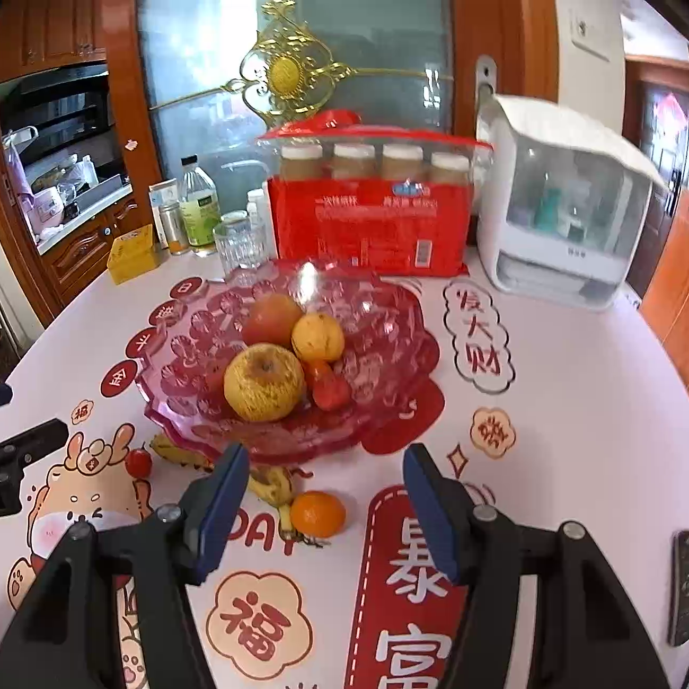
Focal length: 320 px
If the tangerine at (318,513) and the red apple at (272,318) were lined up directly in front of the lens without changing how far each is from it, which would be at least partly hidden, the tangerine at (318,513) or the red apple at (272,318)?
the red apple

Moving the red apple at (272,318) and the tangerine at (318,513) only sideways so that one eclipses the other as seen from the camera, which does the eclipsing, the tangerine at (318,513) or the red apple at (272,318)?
the tangerine

